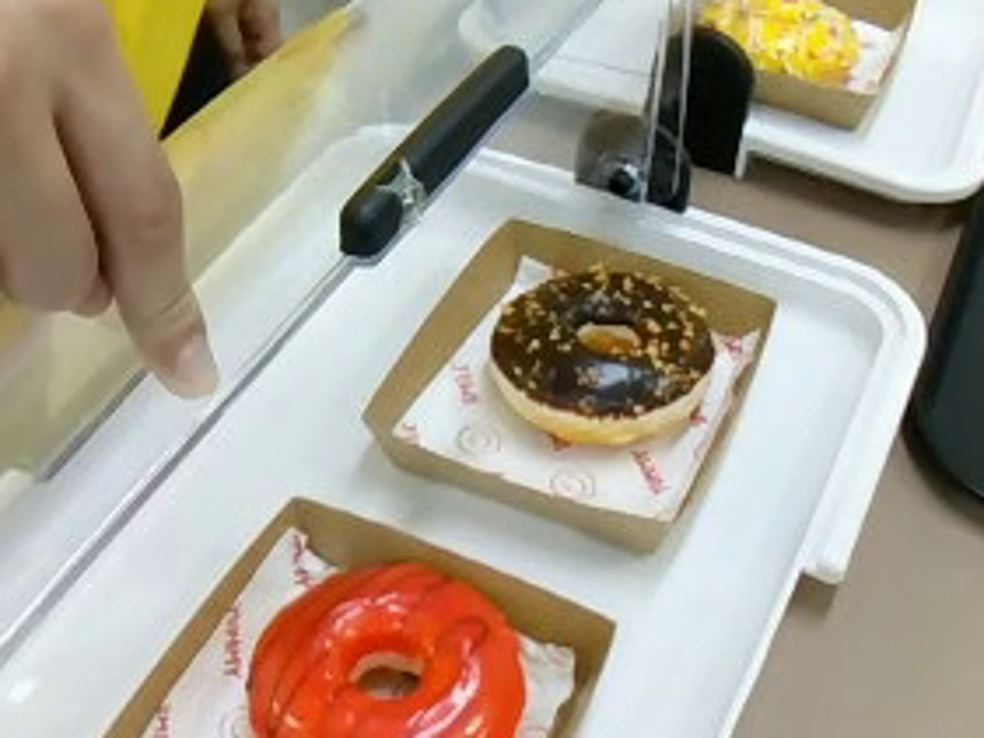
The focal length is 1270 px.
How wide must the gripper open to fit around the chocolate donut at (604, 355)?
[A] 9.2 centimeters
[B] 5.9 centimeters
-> A
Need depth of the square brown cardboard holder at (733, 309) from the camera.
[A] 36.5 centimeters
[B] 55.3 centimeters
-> B
